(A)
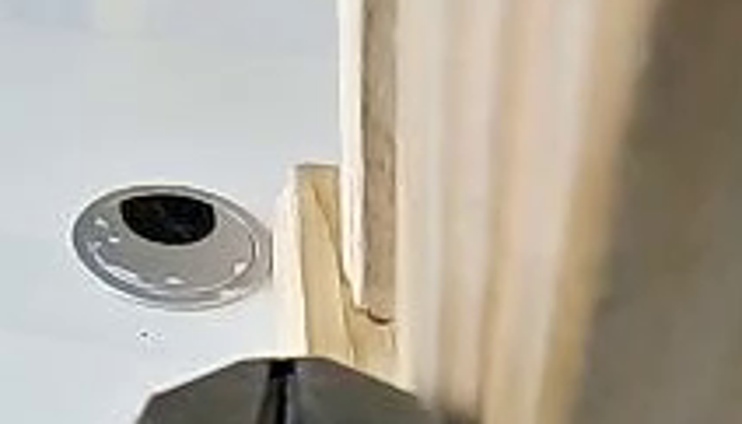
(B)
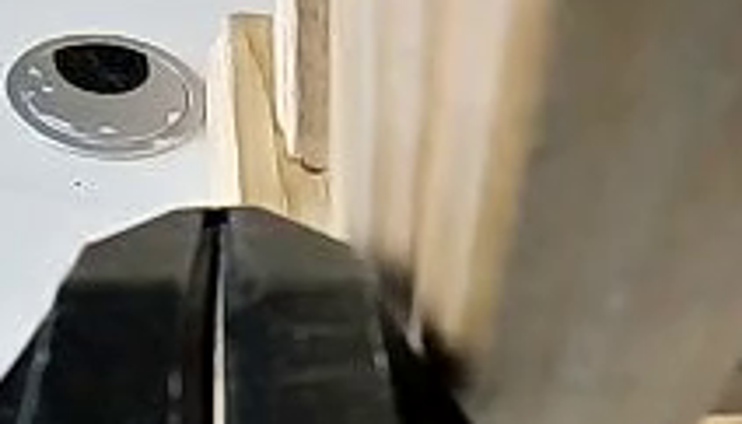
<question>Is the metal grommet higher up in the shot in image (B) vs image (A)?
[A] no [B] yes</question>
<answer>B</answer>
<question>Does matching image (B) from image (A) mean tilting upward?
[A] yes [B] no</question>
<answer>B</answer>
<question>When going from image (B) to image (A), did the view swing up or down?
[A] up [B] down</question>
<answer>A</answer>
